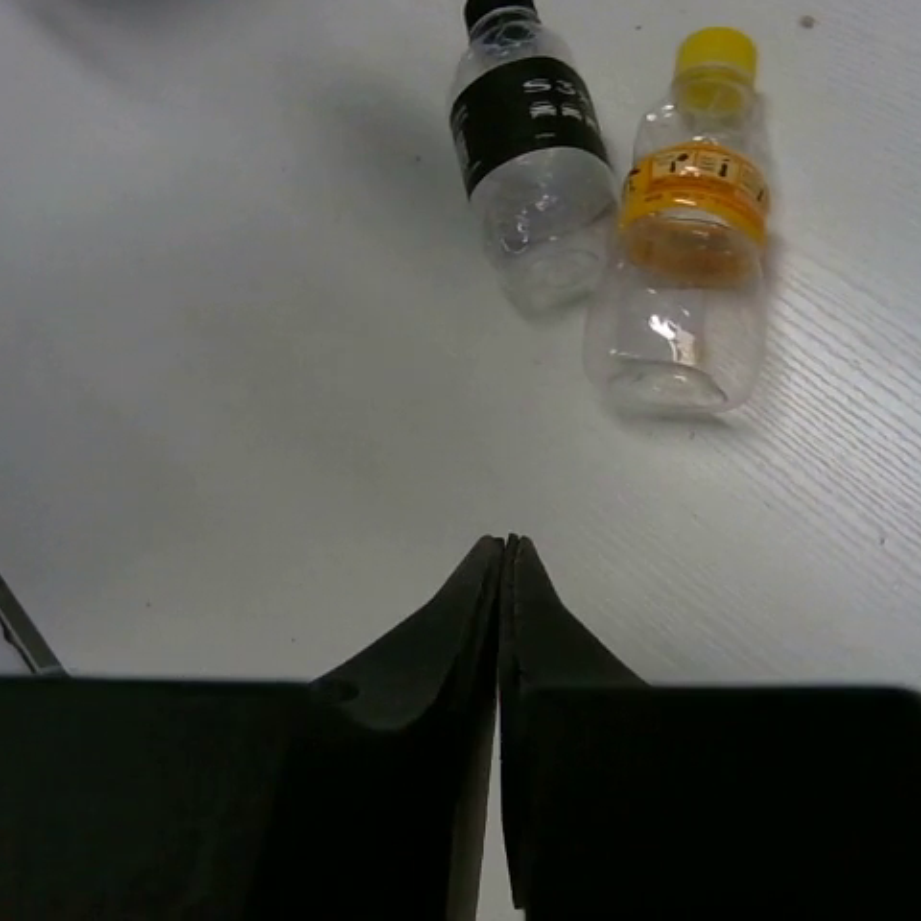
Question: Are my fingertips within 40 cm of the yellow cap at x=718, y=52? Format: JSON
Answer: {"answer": true}

